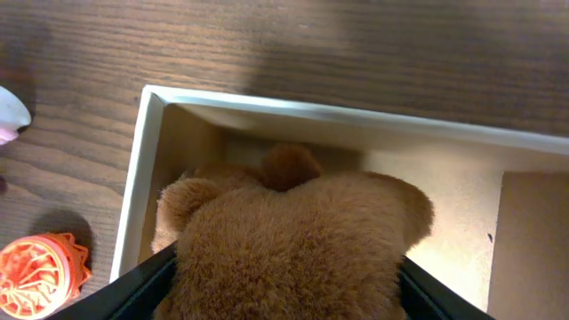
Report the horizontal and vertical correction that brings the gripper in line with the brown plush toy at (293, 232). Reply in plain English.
Shift it 0.1 inches to the right and 0.9 inches up.
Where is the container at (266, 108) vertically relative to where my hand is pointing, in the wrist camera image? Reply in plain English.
Roughly 1.8 inches up.
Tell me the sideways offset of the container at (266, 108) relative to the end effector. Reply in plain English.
0.2 inches to the left, roughly.
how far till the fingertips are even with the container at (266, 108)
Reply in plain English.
1.1 inches more.
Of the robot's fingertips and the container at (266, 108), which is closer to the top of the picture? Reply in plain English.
The container at (266, 108) is nearer the top of the picture than the robot's fingertips.
